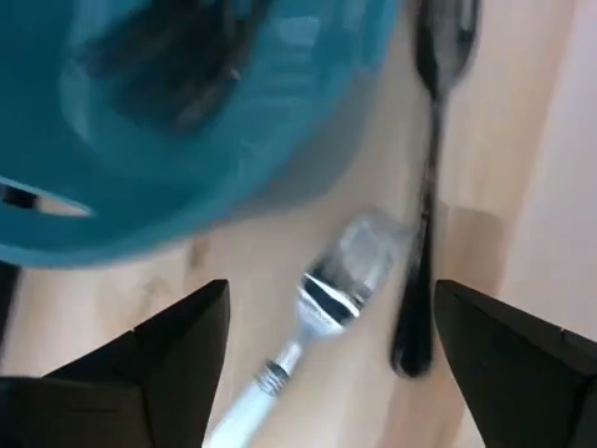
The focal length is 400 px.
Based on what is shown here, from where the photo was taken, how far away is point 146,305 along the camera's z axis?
0.612 feet

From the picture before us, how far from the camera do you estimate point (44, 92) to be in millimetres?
189

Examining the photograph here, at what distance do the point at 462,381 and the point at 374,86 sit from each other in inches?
4.62

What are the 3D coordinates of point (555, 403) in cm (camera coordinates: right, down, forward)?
(4.1, 2.9, 6.3)

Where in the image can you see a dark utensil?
(425, 198)

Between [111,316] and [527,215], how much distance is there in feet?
0.609

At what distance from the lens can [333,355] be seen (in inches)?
6.45

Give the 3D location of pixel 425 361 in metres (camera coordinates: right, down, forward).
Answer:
(0.049, 0.053, 0.155)

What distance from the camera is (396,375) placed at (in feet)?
0.516

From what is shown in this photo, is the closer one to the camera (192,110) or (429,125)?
(429,125)

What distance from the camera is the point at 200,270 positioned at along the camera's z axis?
180mm

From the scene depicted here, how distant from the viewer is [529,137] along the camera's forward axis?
0.150m

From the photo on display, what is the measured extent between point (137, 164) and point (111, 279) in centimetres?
5.7

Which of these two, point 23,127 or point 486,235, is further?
point 23,127

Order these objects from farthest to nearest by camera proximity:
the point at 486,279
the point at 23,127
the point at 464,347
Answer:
the point at 23,127, the point at 486,279, the point at 464,347

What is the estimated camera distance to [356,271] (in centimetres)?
16.3

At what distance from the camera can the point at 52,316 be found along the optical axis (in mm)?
199
